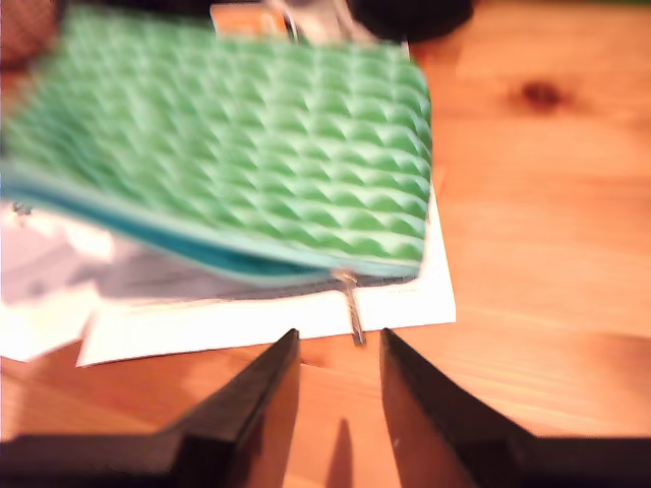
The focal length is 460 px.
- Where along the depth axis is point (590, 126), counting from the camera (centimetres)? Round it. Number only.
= 27
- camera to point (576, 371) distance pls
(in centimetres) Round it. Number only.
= 19
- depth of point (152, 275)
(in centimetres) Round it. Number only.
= 29
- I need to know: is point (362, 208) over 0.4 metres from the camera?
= Nope.
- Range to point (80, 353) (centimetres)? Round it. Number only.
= 26
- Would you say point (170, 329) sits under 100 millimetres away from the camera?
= Nope.
